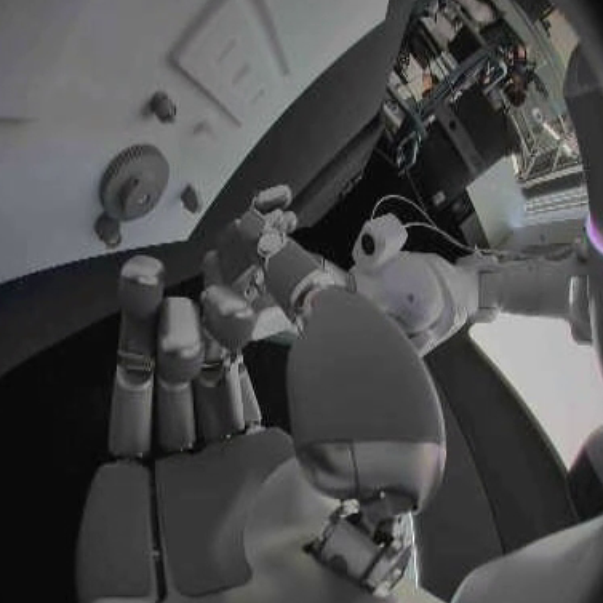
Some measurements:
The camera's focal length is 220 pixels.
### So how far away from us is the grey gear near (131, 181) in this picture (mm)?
The camera is 116 millimeters from the grey gear near (131, 181).

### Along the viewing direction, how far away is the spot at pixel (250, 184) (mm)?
The camera is 353 millimeters from the spot at pixel (250, 184).

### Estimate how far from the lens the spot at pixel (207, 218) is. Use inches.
Somewhere near 12.7 inches.

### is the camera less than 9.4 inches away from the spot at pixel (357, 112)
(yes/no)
No.

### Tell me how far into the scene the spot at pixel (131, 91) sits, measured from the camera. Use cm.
7.8 centimeters, roughly.

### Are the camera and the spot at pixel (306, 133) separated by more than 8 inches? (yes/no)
Yes.

